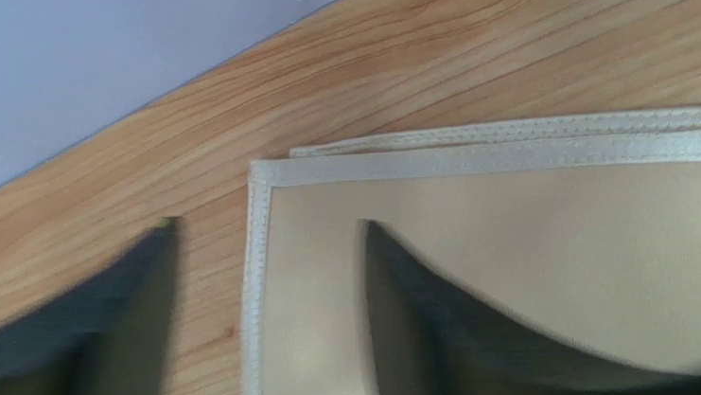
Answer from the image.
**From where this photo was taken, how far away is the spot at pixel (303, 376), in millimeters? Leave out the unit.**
209

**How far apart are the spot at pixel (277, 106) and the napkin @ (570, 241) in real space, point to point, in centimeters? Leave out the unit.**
10

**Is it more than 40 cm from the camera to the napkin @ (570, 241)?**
no

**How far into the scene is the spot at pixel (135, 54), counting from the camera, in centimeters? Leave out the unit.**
20

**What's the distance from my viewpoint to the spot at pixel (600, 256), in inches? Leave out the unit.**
7

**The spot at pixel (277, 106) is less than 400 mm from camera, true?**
yes

